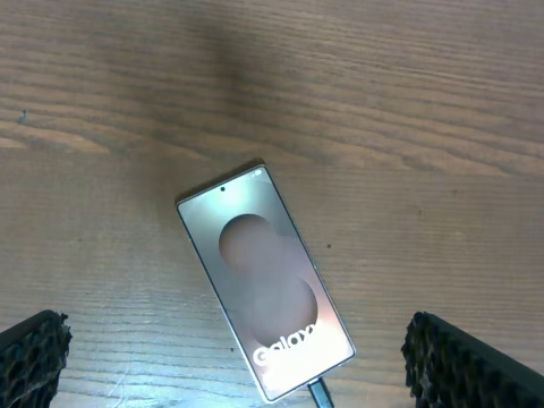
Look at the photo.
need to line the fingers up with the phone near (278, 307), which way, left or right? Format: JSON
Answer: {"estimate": "right"}
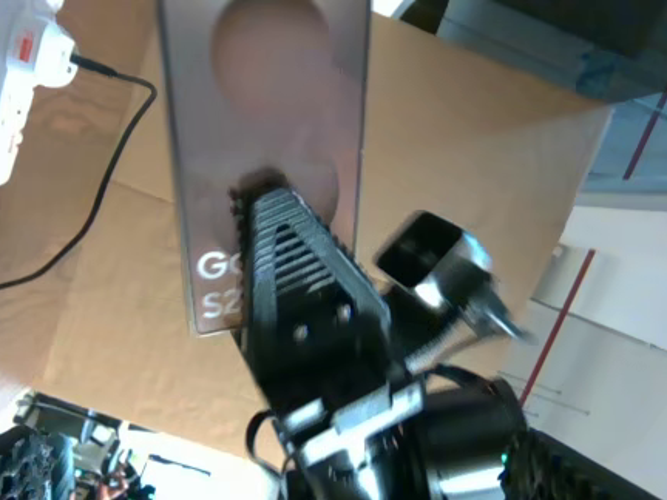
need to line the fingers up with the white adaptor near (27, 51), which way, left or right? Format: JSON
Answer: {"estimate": "left"}
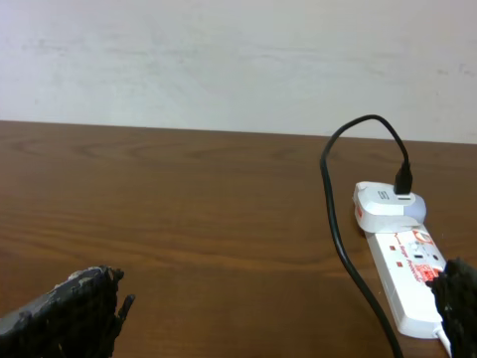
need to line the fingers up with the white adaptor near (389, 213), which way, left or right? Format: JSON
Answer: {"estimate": "right"}
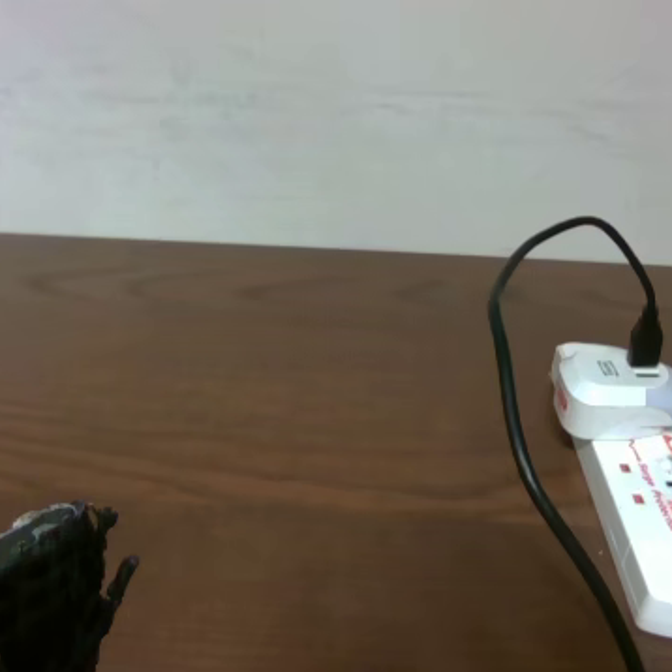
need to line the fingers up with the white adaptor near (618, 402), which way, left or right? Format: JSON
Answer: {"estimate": "right"}
